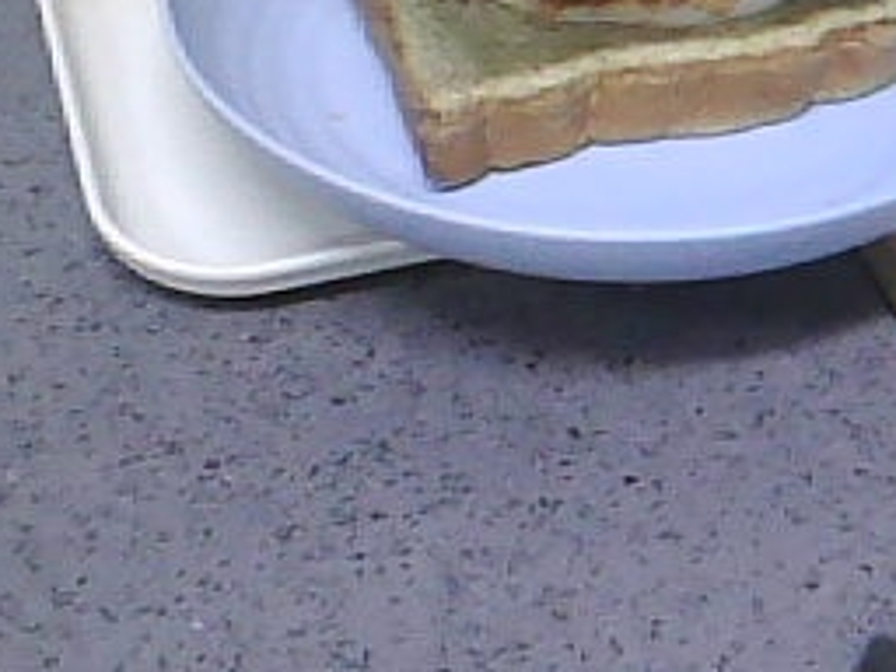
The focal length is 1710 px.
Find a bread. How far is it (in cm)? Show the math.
Location: (498, 89)
Opposite edges: (373, 31), (855, 97)
Apparent span = √((855 − 373)² + (97 − 31)²) = 486 px
Actual span ≈ 11.8 cm
Depth = focal length × actual span ÷ apparent span = 1710 × 11.8 ÷ 486 = 41.5 cm
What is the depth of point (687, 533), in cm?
36.8
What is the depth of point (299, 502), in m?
0.367
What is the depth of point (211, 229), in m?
0.412
